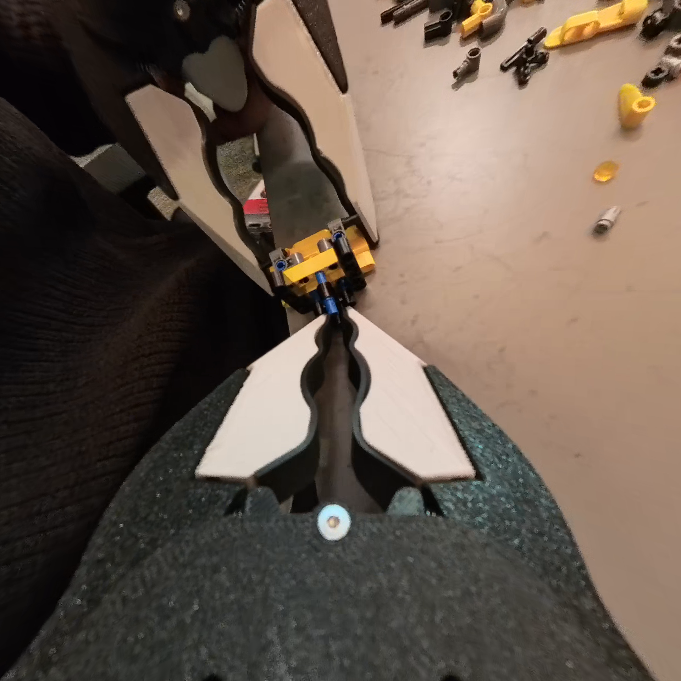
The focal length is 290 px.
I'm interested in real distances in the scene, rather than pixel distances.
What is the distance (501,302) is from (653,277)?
0.182 feet

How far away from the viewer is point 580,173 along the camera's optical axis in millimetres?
134

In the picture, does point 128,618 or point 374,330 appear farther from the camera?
point 374,330

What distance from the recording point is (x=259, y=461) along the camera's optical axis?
0.066 meters

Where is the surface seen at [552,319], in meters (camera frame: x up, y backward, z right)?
(0.009, -0.124, 0.092)

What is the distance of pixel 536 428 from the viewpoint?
117 mm

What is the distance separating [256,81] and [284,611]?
22.5cm

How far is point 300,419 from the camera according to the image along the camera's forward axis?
77 mm

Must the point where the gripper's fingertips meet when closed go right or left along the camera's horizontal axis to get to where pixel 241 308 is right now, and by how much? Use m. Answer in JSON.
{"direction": "left", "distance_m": 0.066}

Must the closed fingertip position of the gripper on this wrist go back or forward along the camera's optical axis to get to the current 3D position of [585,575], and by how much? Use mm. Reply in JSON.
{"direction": "back", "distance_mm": 104}

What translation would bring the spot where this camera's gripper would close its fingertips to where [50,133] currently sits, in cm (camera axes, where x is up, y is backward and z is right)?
(16.5, -9.5, -25.2)

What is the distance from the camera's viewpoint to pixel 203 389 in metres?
0.169

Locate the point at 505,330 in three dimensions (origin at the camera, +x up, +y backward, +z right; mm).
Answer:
(5, -129, 75)

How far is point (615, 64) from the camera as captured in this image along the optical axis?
0.140 meters

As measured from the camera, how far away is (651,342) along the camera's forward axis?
0.112 m

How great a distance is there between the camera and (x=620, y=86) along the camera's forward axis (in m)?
0.137

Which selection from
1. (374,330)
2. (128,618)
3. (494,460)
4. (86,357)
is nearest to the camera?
(128,618)

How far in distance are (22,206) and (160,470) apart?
17.5cm

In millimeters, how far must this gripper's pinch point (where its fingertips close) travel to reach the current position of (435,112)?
131

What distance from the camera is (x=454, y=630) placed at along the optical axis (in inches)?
1.59

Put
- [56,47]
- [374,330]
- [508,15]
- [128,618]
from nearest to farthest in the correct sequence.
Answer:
[128,618]
[374,330]
[508,15]
[56,47]

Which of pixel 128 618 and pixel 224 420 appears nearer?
pixel 128 618

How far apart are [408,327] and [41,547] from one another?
16.7cm

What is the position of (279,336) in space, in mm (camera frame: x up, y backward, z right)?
(2, -177, -38)

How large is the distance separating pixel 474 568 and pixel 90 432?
0.155 metres

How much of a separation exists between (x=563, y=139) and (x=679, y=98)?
4.5 cm
